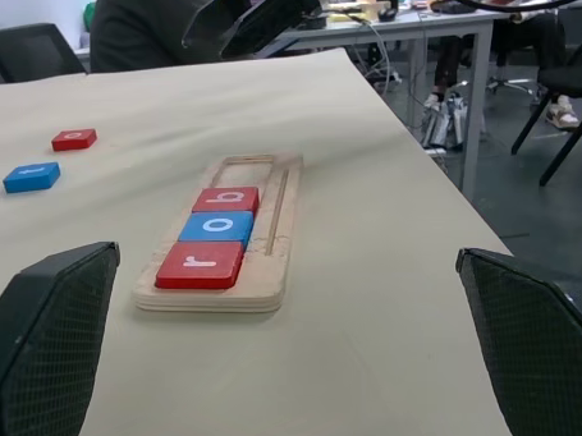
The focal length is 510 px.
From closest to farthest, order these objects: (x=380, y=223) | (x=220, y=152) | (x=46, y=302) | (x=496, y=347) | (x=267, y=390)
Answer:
(x=46, y=302), (x=496, y=347), (x=267, y=390), (x=380, y=223), (x=220, y=152)

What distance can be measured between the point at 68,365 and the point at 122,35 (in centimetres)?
109.0

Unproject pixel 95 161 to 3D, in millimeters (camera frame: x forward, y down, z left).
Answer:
(370, -42, 147)

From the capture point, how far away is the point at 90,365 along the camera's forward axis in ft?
0.274

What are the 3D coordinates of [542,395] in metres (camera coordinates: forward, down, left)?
(0.077, 0.027, -0.037)

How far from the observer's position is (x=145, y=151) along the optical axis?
0.385 meters

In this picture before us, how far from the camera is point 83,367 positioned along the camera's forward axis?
0.079m

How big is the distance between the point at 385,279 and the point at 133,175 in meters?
0.204

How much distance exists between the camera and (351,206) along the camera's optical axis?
27.6 centimetres

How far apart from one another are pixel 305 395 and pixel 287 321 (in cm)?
4.1

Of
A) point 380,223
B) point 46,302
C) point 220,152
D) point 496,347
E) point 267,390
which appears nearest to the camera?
point 46,302

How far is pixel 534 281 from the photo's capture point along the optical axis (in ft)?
0.262

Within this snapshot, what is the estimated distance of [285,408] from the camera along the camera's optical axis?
0.473ft

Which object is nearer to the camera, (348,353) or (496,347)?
(496,347)

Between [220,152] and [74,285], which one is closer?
[74,285]

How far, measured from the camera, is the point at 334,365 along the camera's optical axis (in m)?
0.162

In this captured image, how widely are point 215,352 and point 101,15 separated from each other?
1.067 meters

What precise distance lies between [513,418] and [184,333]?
4.90 inches

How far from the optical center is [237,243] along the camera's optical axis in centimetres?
22.0

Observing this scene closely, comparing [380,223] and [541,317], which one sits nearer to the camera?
[541,317]

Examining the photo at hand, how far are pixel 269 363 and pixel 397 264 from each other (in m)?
0.081

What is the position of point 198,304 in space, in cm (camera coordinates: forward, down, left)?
(19.4, 3.4, 3.6)

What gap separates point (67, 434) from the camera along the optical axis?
72mm
